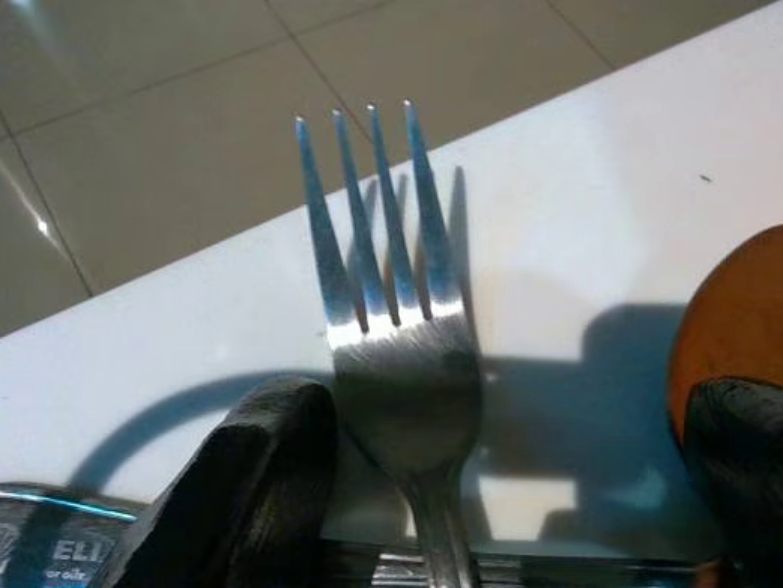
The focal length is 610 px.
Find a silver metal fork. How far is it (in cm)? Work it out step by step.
Position in the image: (388, 322)
Edge pixels: (346, 425), (478, 406)
Size in the image = sqrt((478 - 346)^2 + (425 - 406)^2) = 133 px
True size ≈ 2.3 cm
Distance = focal length * true size / size in the image = 610 * 2.3 / 133 = 10.5 cm
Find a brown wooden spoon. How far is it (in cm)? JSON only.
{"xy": [779, 322], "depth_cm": 11.7}
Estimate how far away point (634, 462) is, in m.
0.111
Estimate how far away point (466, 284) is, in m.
0.122
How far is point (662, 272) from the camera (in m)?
0.128
